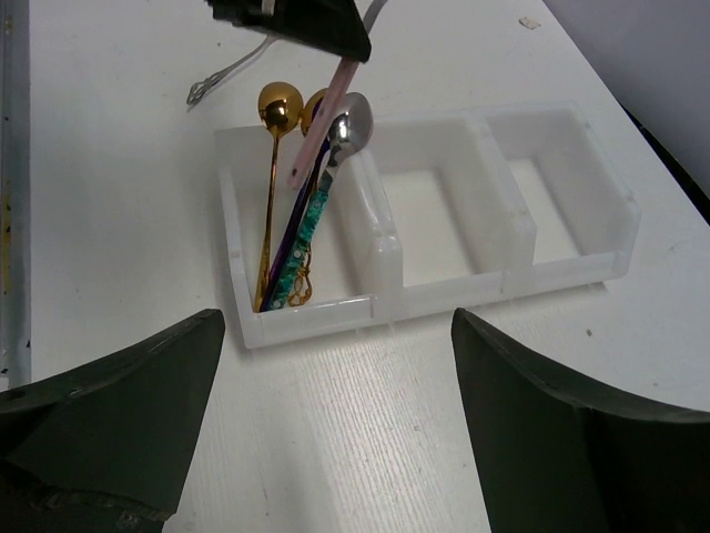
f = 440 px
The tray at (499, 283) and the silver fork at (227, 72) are 39 cm apart.
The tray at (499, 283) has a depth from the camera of 38 cm.
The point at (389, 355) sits 38 cm from the camera.
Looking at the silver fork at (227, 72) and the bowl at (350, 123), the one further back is the silver fork.
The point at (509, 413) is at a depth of 10 cm.
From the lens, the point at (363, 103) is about 39 cm away.
